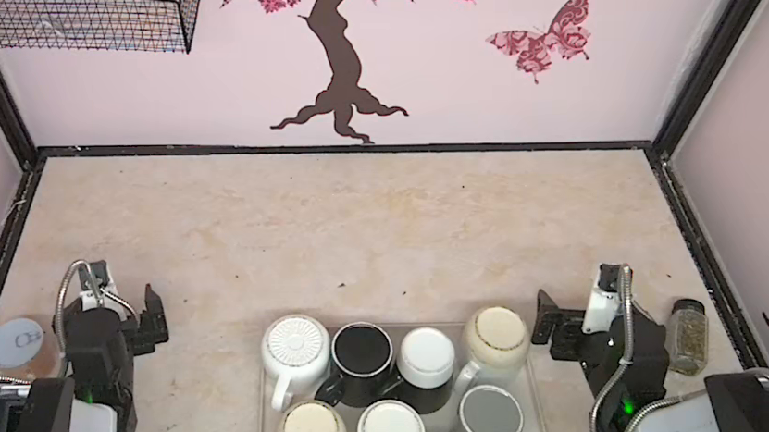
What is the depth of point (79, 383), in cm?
73.7
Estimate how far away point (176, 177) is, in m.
1.20
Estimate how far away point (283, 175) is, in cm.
120.0
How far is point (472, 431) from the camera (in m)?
0.78
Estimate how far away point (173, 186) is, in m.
1.18
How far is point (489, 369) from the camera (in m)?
0.89
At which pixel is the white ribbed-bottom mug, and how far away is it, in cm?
(296, 350), 87.9 cm
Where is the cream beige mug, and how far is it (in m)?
(495, 337), 0.889 m
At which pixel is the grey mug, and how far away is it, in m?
(491, 419), 0.792 m
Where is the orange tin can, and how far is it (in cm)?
(27, 347), 91.8 cm
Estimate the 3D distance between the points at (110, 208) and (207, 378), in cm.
37.3
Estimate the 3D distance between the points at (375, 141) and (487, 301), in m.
0.39
